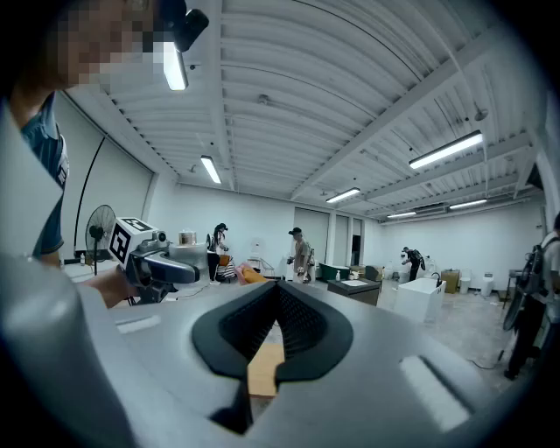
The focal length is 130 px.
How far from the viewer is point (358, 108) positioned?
115.8 centimetres

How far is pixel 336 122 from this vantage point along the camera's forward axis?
57.83 inches

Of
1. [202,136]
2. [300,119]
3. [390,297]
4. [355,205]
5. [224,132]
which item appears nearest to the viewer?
[300,119]

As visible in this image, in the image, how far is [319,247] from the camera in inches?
194.60

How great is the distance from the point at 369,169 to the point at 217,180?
3.46 metres

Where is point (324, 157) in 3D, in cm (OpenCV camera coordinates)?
(87.7, -118.5, 229.6)

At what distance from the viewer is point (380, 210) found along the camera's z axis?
4598 mm

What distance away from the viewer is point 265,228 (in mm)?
4459

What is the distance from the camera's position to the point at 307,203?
475.1 centimetres

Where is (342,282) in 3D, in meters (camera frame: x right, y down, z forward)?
(1.074, 1.030, 1.951)

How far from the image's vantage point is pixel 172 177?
135.69 inches

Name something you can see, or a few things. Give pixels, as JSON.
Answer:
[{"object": "wooden desk", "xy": [261, 374]}]

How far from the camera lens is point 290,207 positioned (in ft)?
15.73

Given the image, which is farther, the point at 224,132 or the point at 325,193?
the point at 325,193

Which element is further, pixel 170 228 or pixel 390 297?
pixel 170 228

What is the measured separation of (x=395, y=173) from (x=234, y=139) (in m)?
3.35

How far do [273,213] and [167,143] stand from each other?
3.62m

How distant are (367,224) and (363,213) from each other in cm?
75.5
